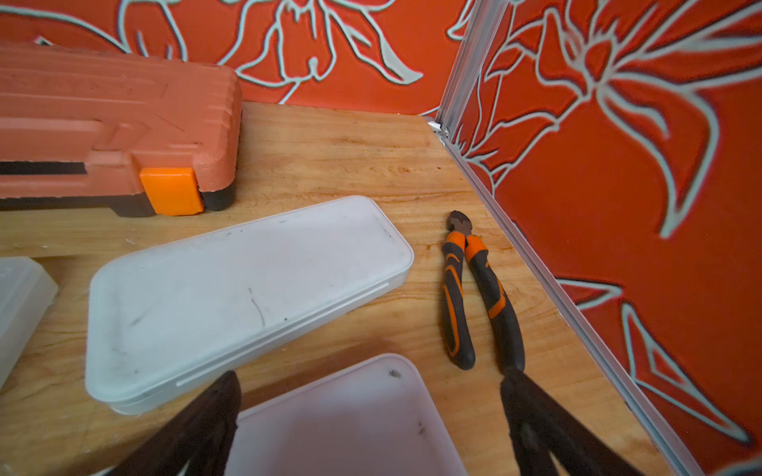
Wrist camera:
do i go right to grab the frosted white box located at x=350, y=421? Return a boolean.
false

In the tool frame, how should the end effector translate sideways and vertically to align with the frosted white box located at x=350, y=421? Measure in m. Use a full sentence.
The in-plane displacement from the gripper axis to the frosted white box located at x=350, y=421 amounts to 0.012 metres left and 0.054 metres down.

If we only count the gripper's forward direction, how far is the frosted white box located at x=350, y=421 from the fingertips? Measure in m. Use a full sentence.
For the fingertips to be even with the frosted white box located at x=350, y=421, the arm must advance 0.019 metres.

